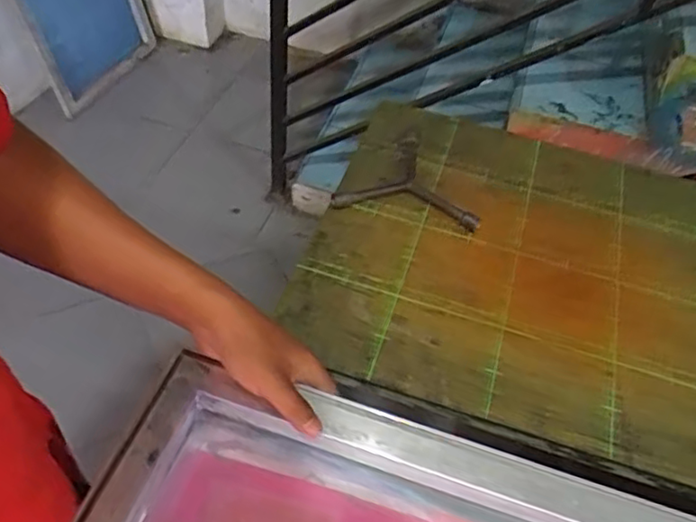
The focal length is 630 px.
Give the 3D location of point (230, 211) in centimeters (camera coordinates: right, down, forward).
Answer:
(-35.8, -15.0, 193.7)

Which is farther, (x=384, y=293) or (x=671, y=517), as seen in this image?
(x=384, y=293)

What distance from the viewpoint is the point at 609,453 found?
511mm

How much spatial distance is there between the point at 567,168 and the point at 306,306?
0.358 m

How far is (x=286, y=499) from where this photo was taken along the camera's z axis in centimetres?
46.5

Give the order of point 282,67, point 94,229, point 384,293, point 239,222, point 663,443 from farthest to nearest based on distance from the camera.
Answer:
1. point 239,222
2. point 282,67
3. point 384,293
4. point 663,443
5. point 94,229

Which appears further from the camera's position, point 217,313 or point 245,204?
point 245,204

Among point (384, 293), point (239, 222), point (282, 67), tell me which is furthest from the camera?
point (239, 222)

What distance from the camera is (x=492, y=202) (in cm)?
70.6

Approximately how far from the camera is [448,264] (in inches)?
24.93

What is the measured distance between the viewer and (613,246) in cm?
66.7

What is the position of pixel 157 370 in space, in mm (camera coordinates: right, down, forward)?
(-469, 269, 1556)

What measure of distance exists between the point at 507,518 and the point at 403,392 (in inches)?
4.92

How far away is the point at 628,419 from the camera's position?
0.531 meters

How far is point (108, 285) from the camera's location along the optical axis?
0.471m

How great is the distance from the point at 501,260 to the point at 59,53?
1896 millimetres

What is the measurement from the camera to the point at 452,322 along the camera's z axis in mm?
587

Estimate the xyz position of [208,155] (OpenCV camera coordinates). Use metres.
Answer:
(-0.440, -0.333, 1.995)

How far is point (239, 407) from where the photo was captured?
19.27 inches

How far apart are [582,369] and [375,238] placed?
0.234 m

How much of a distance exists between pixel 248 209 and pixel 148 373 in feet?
1.984

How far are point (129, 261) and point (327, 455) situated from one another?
0.210m

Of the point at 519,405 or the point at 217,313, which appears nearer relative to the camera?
the point at 217,313
